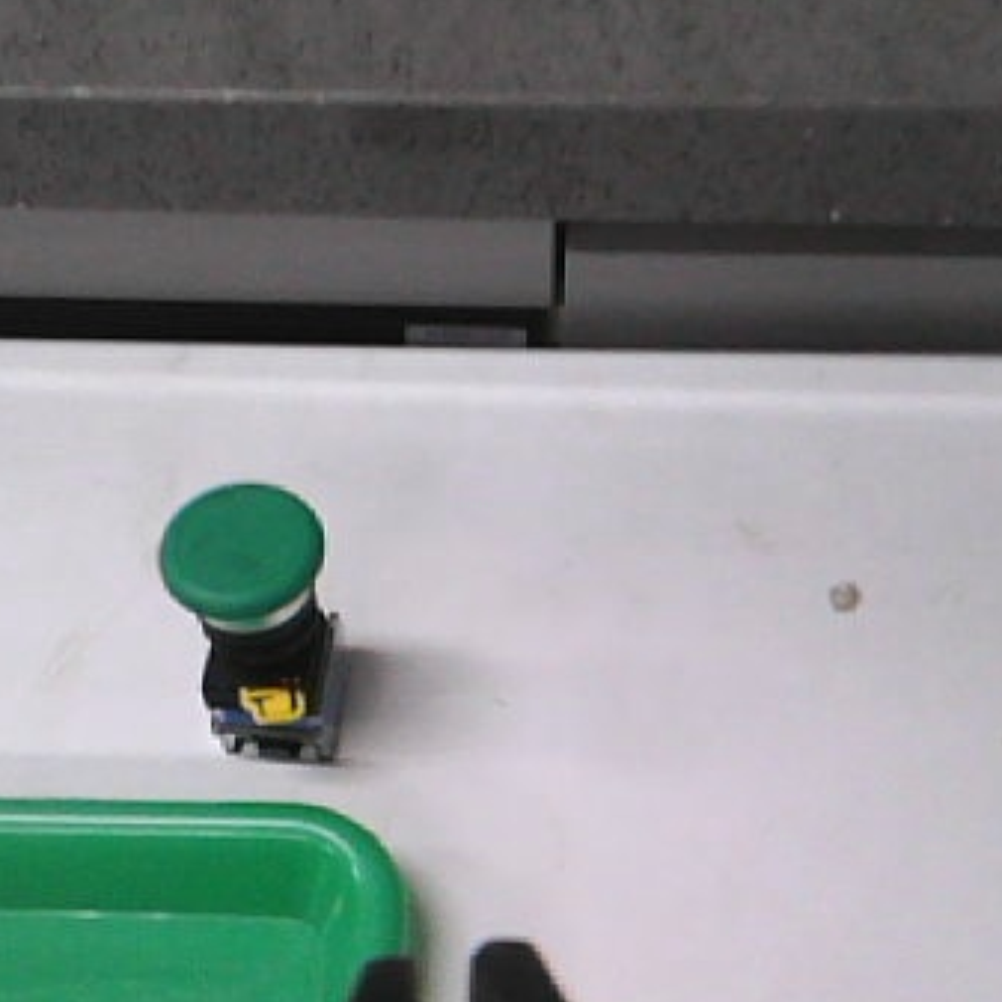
The green button seen at (245, 548) is approximately 3.6 centimeters in width.
